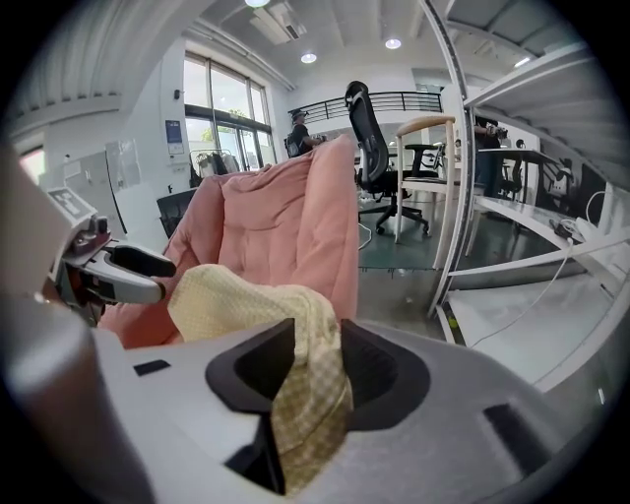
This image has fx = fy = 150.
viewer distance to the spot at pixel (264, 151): 4.490 meters
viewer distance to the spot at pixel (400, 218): 0.938 meters
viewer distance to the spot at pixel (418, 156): 0.801 meters
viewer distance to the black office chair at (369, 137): 0.918 meters
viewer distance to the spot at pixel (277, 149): 4.898 meters
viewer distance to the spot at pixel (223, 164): 2.522 meters
